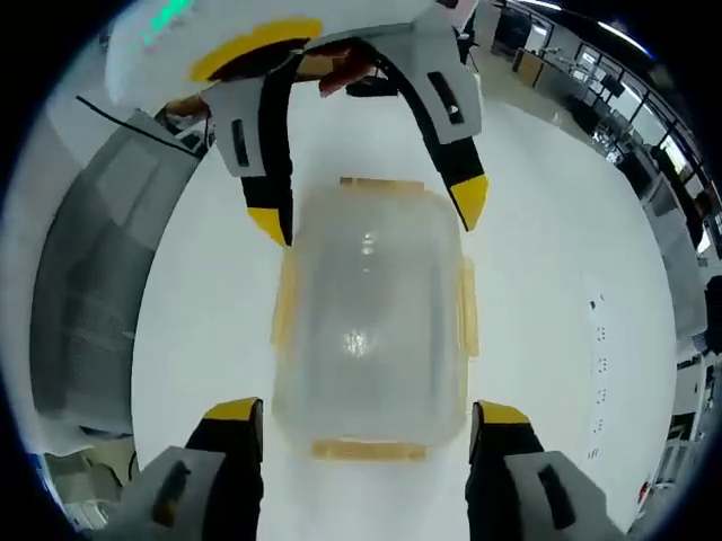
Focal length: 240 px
From the lens, the surface at (196, 422) is about 16.4 cm away.
The surface at (393, 133) appears at a camera distance of 28.8 cm.
The straight-line distance between the surface at (526, 225) and the surface at (311, 156) is 28.8 cm.
The surface at (526, 225) lies at roughly 23.8 cm from the camera.
Of the surface at (190, 260) and the surface at (502, 186), the shallower in depth is the surface at (190, 260).
